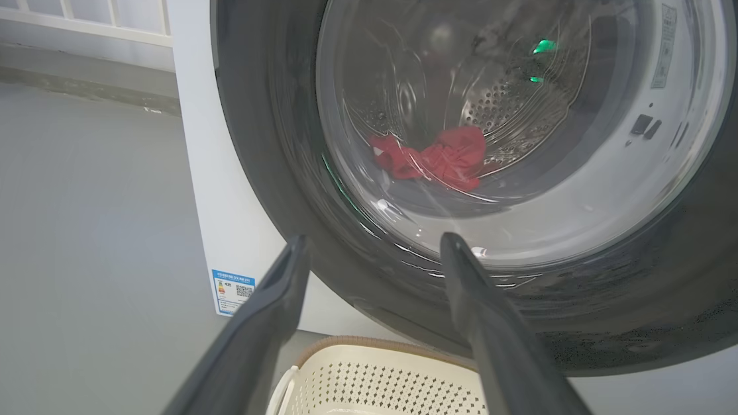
d(the spot at pixel 24,272, the spot at pixel 150,390) (inches)	13.7
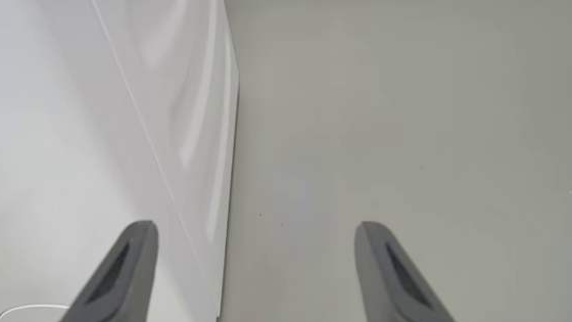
d(the spot at pixel 134,258, the spot at pixel 278,276) (inches)	15.5
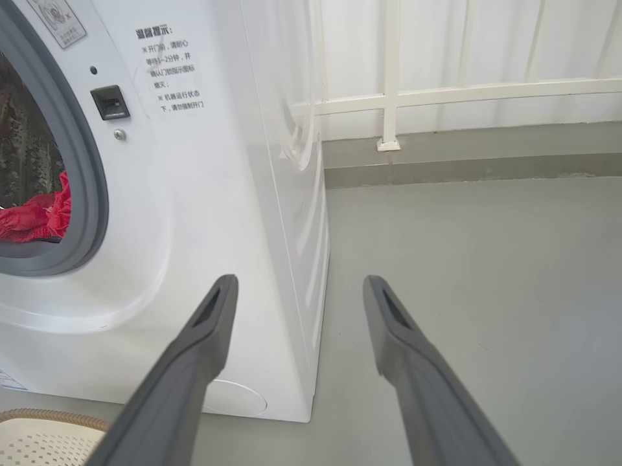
d(the spot at pixel 613,37, the spot at pixel 352,230) (inches)	34.1
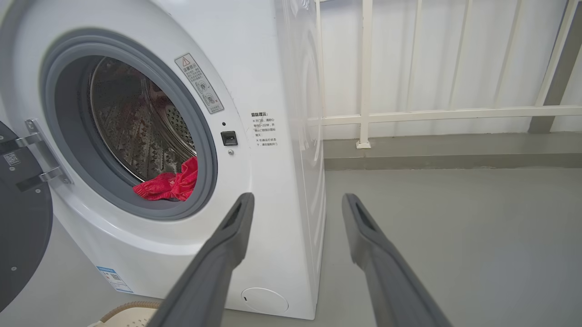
d(the spot at pixel 287,161, the spot at pixel 158,219) (inches)	12.4
